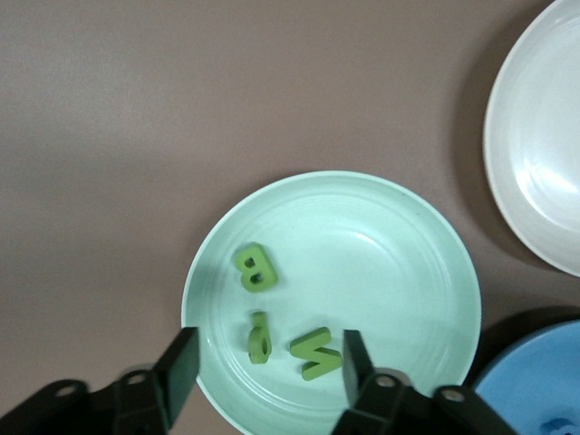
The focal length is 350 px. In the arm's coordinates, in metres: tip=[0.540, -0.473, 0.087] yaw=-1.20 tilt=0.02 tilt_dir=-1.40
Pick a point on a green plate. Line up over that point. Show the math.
Green plate: pixel (367, 258)
Where the gripper would land: (276, 297)
Gap right in the image ≈ 0.065 m
Gap up in the image ≈ 0.026 m
Image right, in the arm's axes = (cos(yaw), sin(yaw)) = (cos(-1.20), sin(-1.20)) = (0.362, -0.932)
Image up, in the arm's axes = (-sin(yaw), cos(yaw)) = (0.932, 0.362)
Move = gap right · image right + gap up · image up = 0.065 · (0.362, -0.932) + 0.026 · (0.932, 0.362) = (0.048, -0.051) m
New position = tip + move = (0.540, -0.473) + (0.048, -0.051) = (0.588, -0.524) m
Length of the move = √(0.048² + (-0.051)²) = 0.070 m
Lined up before the move (within 0.02 m)? 0.070 ≥ 0.02, so no
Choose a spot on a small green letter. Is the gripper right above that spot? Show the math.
Small green letter: pixel (252, 262)
Where the gripper would land: (276, 297)
Gap right in the image ≈ -0.016 m
Gap up in the image ≈ 0.027 m
Image right, in the arm's axes = (cos(yaw), sin(yaw)) = (cos(-1.20), sin(-1.20)) = (0.362, -0.932)
Image up, in the arm's axes = (-sin(yaw), cos(yaw)) = (0.932, 0.362)
Move = gap right · image right + gap up · image up = -0.016 · (0.362, -0.932) + 0.027 · (0.932, 0.362) = (0.019, 0.025) m
New position = tip + move = (0.540, -0.473) + (0.019, 0.025) = (0.559, -0.448) m
Length of the move = √(0.019² + 0.025²) = 0.031 m
Lined up (within 0.02 m)? 0.031 ≥ 0.02, so no
